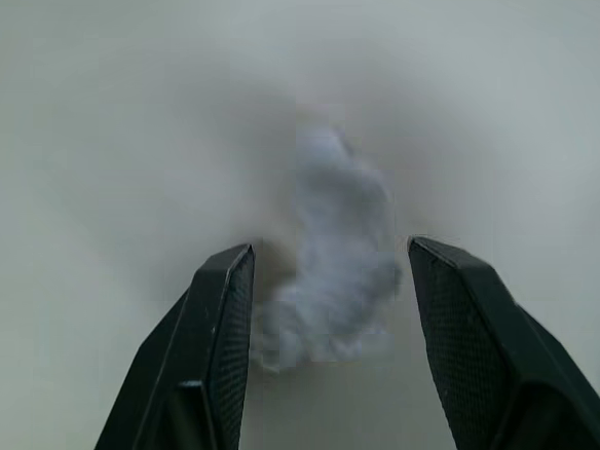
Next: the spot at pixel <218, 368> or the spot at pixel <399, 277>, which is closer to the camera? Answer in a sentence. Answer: That would be the spot at pixel <218, 368>.
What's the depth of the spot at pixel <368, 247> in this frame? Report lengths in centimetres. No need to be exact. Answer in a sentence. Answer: The camera is 10 centimeters from the spot at pixel <368, 247>.
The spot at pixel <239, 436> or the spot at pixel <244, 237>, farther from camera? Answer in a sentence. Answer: The farther one is the spot at pixel <244, 237>.
